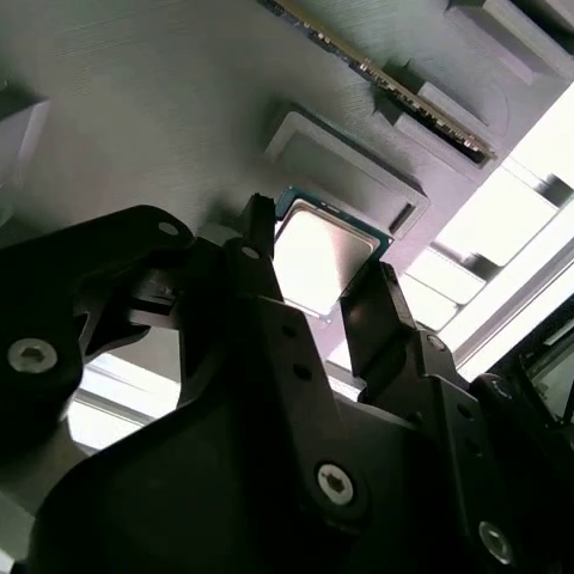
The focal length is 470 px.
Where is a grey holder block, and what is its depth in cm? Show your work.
Location: (313, 152)
Edges: (275, 132), (415, 221)
Size in the image = sqrt((415 - 275)^2 + (221 - 132)^2) = 166 px
True size ≈ 5.7 cm
Depth = focal length * true size / size in the image = 470 * 5.7 / 166 = 16.1 cm
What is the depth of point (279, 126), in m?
0.15
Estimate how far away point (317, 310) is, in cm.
15.9
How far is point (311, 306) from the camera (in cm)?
15.8
